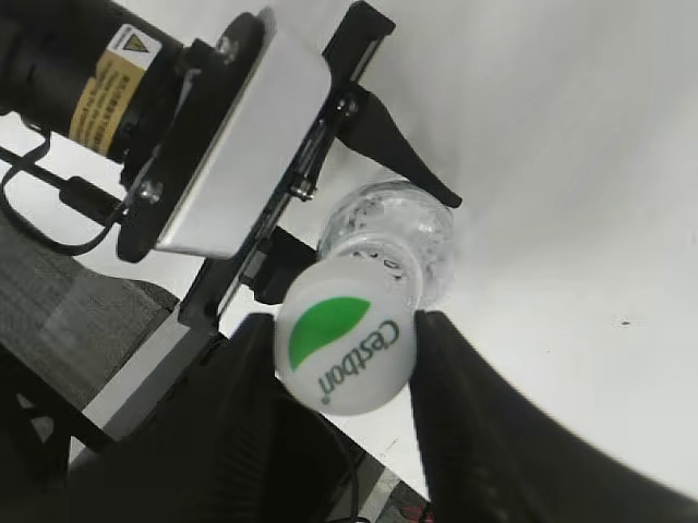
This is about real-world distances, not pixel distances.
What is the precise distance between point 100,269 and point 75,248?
93 millimetres

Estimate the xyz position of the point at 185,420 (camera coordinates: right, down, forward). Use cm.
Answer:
(-2.4, 2.6, 7.8)

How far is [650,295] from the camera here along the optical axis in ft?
0.957

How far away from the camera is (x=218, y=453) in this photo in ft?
0.237

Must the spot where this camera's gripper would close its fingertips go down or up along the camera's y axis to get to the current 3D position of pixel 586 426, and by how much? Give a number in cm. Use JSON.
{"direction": "down", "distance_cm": 8.1}

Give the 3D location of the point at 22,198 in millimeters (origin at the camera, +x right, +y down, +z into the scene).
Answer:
(-214, -28, 351)

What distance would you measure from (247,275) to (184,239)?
0.308 feet

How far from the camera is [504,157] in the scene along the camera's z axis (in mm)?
295

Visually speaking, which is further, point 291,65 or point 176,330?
point 176,330

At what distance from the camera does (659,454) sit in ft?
0.998

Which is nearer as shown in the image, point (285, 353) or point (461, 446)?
point (461, 446)

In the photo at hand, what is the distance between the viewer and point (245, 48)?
0.453 ft

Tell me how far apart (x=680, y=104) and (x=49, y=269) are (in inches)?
48.94

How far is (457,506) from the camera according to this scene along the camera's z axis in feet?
0.277

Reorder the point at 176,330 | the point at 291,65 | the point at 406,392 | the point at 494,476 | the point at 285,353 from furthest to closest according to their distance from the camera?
the point at 176,330, the point at 406,392, the point at 291,65, the point at 285,353, the point at 494,476

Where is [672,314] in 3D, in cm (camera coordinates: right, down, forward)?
(17.3, 3.9, 29.1)

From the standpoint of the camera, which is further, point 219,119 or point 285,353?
point 219,119

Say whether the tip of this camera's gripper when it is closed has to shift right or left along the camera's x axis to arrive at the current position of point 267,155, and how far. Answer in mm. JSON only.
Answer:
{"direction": "left", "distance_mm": 22}

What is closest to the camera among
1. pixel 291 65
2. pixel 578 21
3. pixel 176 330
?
pixel 291 65

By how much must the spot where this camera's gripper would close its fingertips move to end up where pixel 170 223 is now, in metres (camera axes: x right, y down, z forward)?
(-0.048, -0.030, 0.025)

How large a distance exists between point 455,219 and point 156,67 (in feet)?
0.585

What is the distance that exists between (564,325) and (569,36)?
0.155 meters

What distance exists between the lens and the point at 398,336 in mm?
102

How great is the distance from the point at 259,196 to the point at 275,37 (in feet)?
0.141

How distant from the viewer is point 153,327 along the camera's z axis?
1.133 m

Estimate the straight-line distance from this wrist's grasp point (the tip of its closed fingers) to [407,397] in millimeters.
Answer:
221

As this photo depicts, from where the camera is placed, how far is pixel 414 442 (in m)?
0.332
